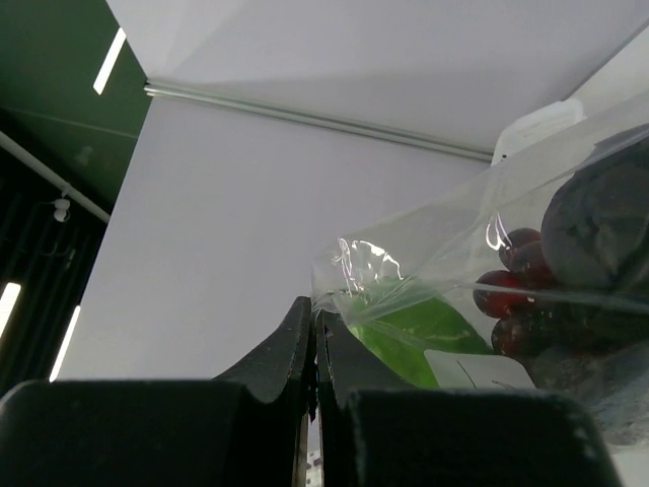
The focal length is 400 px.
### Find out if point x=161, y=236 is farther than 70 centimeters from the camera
yes

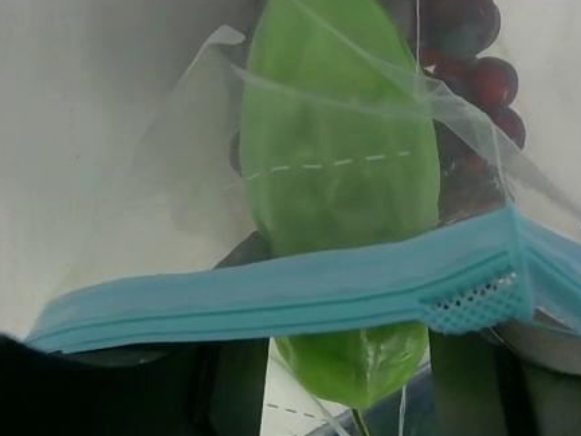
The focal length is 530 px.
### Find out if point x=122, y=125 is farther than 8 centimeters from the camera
yes

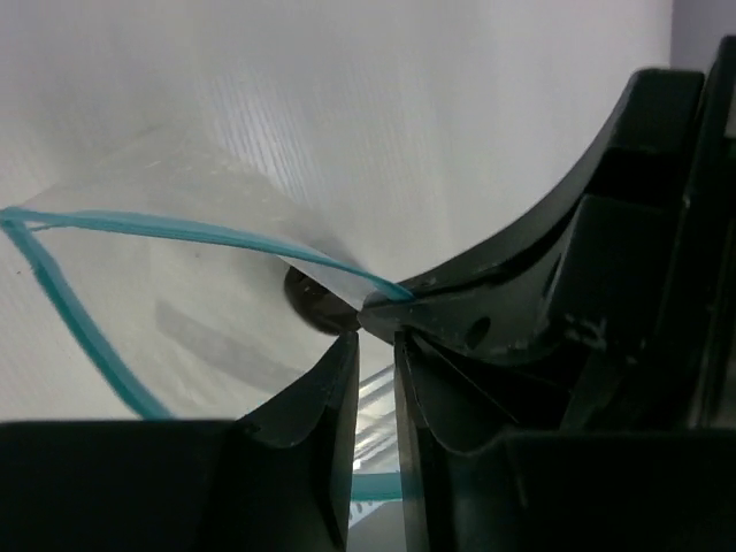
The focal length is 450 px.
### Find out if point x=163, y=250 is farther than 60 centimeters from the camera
no

